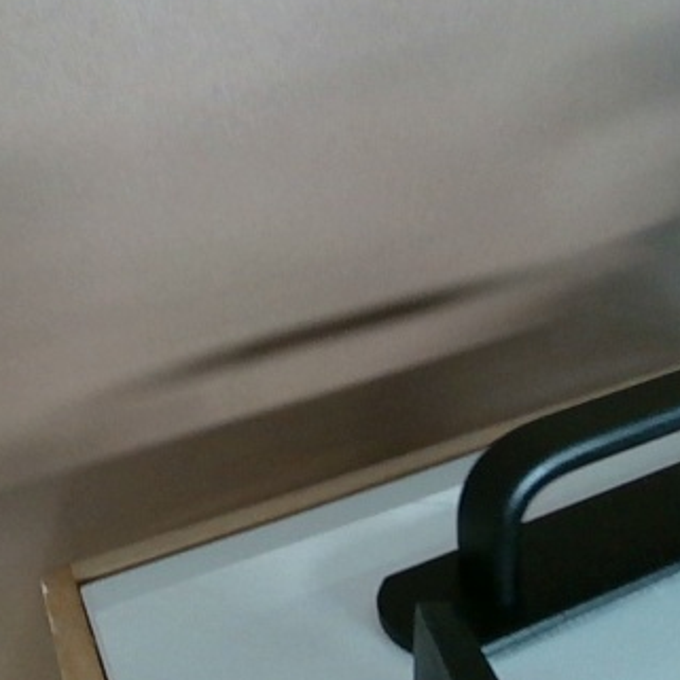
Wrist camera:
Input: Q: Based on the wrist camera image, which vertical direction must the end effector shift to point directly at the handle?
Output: Up.
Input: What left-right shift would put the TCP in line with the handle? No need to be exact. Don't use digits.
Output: Nine centimetres right.
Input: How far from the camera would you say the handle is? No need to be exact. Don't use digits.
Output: Twenty-one centimetres.
